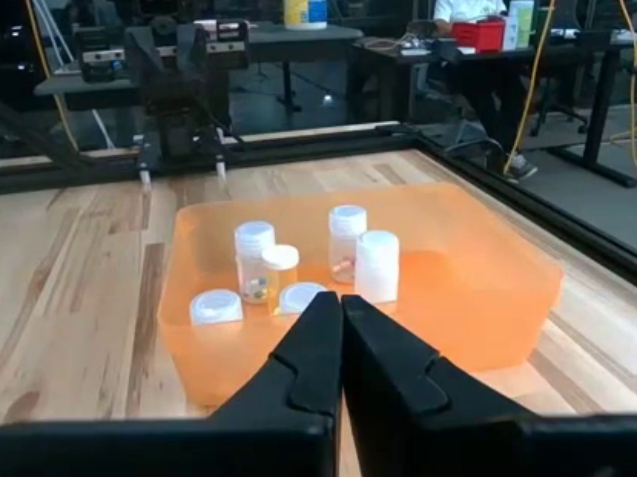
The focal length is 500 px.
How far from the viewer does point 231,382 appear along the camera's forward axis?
30.6cm

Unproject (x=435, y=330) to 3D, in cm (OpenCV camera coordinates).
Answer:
(7.2, 5.7, 31.4)

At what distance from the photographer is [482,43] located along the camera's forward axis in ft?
8.328

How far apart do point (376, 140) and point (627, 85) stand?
3907 mm

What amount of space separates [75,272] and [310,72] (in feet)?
9.874

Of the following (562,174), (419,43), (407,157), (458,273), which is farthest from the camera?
(562,174)

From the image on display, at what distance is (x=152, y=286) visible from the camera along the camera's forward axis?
445 mm

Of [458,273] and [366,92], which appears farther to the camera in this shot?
[366,92]

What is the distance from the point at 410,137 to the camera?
32.00 inches

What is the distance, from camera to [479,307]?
310 mm

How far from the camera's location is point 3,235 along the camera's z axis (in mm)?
552

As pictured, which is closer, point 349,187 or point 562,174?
point 349,187

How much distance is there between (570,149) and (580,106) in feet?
1.352

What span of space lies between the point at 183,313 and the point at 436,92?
3.091 metres

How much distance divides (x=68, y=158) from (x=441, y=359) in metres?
0.735

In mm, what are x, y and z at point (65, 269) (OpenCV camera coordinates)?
(-250, 30, 479)

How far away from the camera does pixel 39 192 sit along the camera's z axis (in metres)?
0.675

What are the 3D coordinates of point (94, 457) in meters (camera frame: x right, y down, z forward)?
(-0.016, 0.015, 0.034)

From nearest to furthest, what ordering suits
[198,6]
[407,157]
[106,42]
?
[106,42] → [198,6] → [407,157]

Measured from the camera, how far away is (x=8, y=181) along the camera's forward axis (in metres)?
0.681

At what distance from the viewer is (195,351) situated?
11.39 inches

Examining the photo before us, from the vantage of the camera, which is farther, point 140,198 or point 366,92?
point 366,92

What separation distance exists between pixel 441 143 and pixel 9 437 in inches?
30.40
